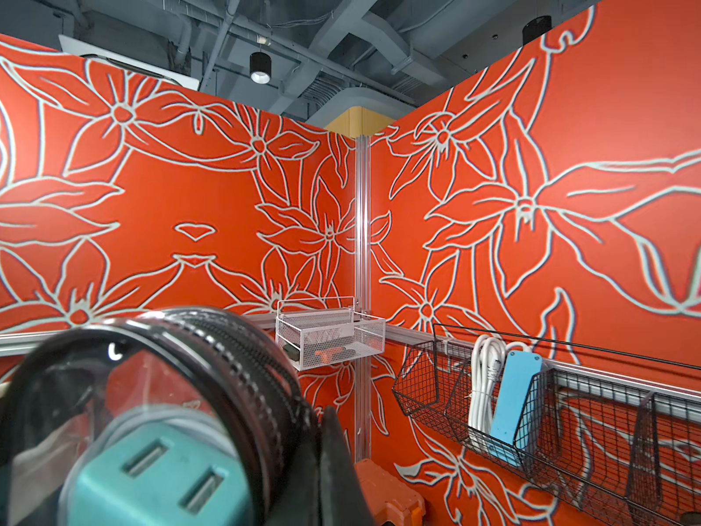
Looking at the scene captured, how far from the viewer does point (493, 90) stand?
0.616 meters

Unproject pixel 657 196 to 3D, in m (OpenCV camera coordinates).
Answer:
(0.418, -0.086, 0.450)

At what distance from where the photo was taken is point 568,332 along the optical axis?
0.531 m

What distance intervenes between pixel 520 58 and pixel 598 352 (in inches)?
19.49

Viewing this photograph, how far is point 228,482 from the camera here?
3.10 inches

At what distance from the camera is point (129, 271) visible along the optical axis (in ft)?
1.817

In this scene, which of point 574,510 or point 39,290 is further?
point 574,510

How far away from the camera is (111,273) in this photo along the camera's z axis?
1.754 ft

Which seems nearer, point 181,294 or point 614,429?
point 614,429

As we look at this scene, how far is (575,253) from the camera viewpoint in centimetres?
52.1

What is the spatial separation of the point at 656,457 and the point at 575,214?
324 millimetres

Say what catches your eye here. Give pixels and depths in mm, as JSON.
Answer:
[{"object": "teal plug adapter", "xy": [160, 478], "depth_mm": 74}]

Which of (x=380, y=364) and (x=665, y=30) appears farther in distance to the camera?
(x=380, y=364)

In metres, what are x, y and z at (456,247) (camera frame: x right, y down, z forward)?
(0.233, -0.034, 0.691)

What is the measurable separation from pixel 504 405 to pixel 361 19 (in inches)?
101.53

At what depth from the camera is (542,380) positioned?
49.5cm

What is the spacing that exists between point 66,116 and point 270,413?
71.8 centimetres

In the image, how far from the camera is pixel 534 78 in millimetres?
559
